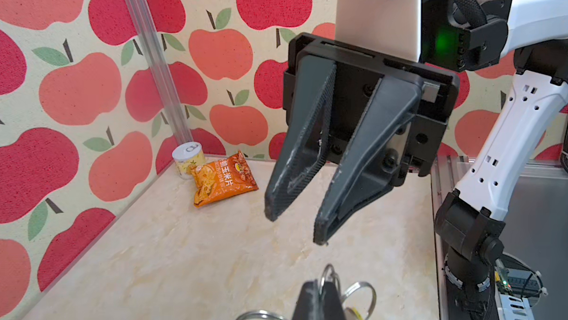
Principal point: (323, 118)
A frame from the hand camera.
(1) Give the orange snack packet's coordinates in the camera frame, in inches, with axes x right, y down, z forward.
Solution: (-8.7, 5.6, 30.1)
